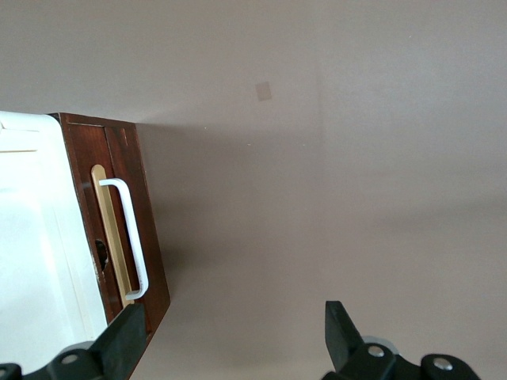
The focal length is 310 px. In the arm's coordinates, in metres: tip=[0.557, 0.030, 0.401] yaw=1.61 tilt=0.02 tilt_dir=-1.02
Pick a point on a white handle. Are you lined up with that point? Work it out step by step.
White handle: pixel (116, 182)
Spot straight below the gripper: (252, 184)
Gap right in the image ≈ -0.172 m
Gap up in the image ≈ 0.027 m
Image right, in the arm's axes = (cos(yaw), sin(yaw)) = (cos(1.61), sin(1.61)) = (-0.039, 0.999)
Image up, in the arm's axes = (-sin(yaw), cos(yaw)) = (-0.999, -0.039)
Move = gap right · image right + gap up · image up = -0.172 · (-0.039, 0.999) + 0.027 · (-0.999, -0.039) = (-0.020, -0.173) m
Target = tip + move = (0.557, 0.030) + (-0.020, -0.173) = (0.537, -0.143) m
Length of the move = √((-0.020)² + (-0.173)²) = 0.174 m
Lined up (within 0.02 m)? 0.174 ≥ 0.02, so no
